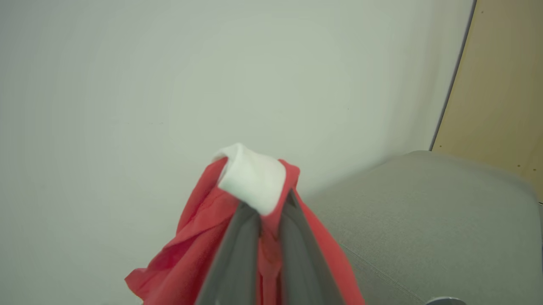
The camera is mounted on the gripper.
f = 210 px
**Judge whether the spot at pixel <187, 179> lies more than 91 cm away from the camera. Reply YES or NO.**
NO

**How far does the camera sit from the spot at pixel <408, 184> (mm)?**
About 687 mm

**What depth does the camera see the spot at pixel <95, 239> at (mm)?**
About 382 mm

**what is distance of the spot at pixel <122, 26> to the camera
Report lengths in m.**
About 0.308 m

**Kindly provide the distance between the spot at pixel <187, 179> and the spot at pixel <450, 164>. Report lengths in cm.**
About 99.2 cm

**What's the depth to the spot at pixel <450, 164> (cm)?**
About 82.9 cm

